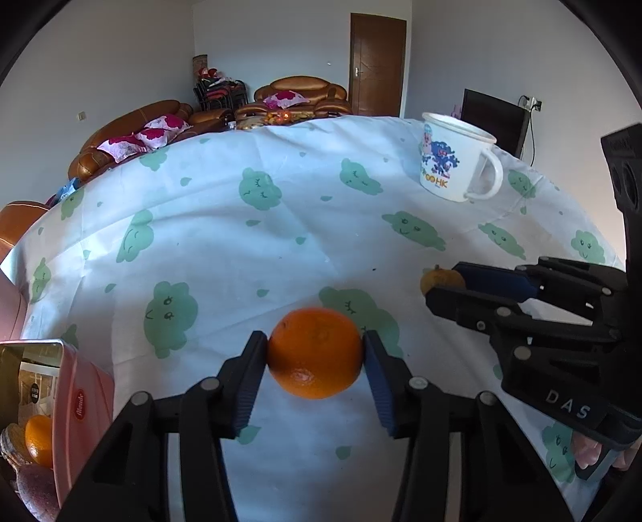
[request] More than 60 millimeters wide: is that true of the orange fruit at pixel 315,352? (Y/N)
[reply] N.
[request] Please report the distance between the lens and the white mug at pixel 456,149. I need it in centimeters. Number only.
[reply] 21.4
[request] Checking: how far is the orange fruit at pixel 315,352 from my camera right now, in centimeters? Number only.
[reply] 10.0
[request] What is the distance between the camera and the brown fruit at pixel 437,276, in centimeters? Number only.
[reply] 13.0
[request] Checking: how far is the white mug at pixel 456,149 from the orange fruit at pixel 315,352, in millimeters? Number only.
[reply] 260
